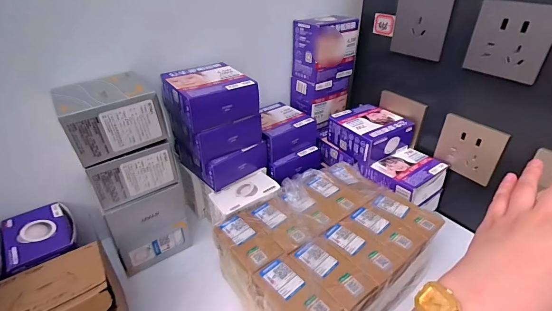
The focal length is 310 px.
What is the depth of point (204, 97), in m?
0.40
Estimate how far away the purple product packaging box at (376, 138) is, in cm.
53.2
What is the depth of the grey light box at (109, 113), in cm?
36.6
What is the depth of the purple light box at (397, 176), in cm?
50.2
